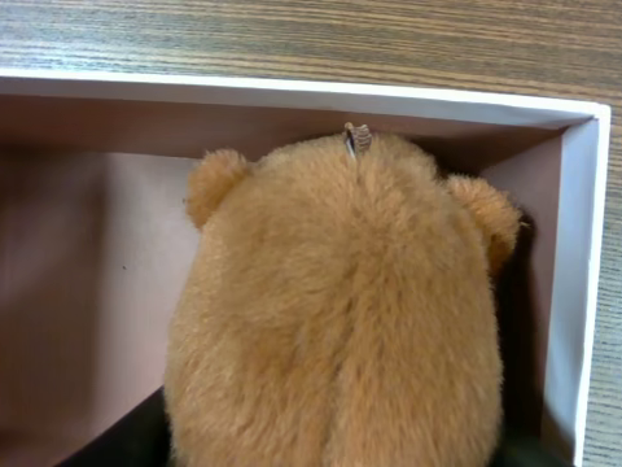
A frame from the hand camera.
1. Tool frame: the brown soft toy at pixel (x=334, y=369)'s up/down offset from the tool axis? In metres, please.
up: 0.026
